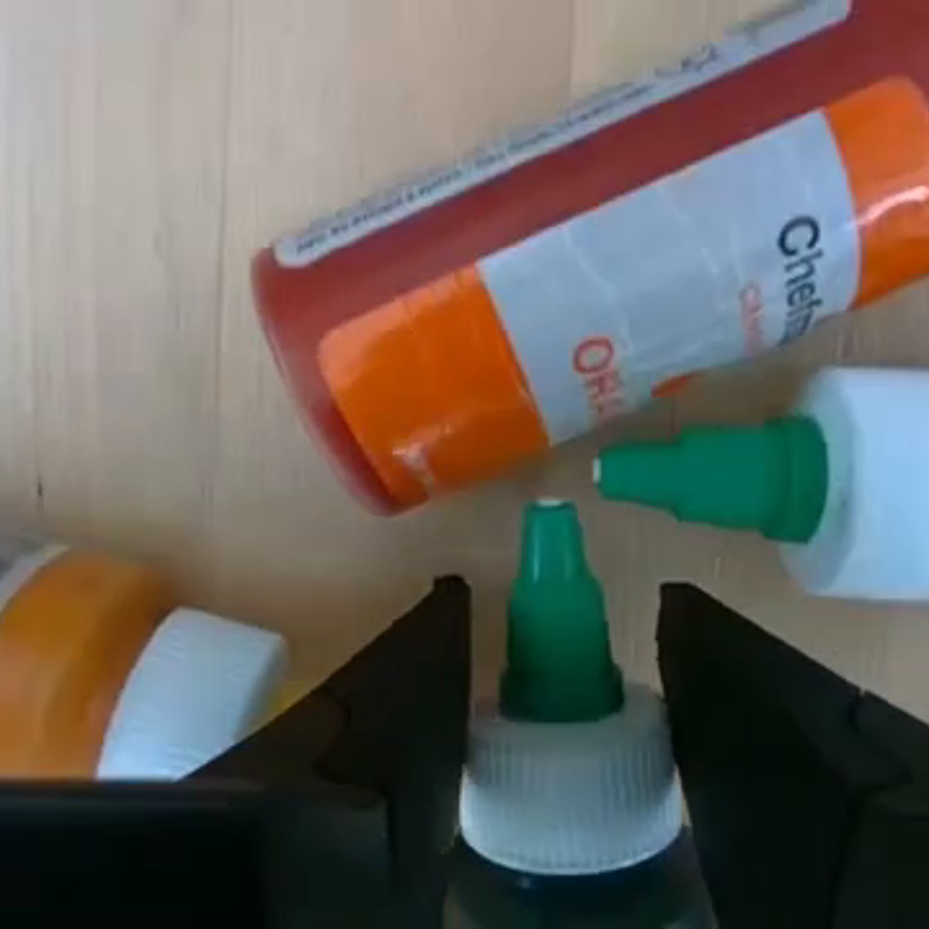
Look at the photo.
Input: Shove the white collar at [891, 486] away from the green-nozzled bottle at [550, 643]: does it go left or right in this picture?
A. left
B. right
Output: B
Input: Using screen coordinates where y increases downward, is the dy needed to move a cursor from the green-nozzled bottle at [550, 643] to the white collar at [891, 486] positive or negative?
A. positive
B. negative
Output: B
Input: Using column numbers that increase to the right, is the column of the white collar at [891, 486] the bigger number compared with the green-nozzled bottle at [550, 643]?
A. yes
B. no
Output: A
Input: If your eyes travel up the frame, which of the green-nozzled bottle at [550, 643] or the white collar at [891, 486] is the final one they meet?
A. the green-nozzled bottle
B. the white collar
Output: B
